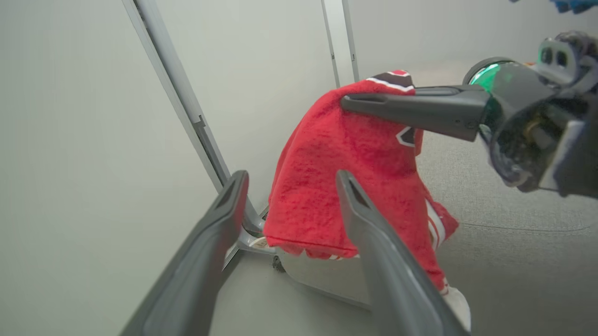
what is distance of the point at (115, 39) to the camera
0.462 meters
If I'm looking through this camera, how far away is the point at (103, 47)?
0.445 meters
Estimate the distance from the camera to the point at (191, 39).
0.620 meters
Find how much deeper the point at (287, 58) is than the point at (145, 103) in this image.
0.517 meters
